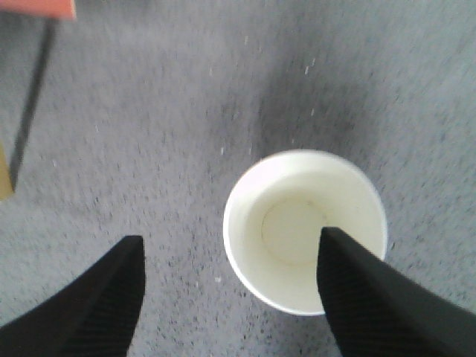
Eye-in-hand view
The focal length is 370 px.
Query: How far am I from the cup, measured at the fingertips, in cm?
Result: 16.3cm
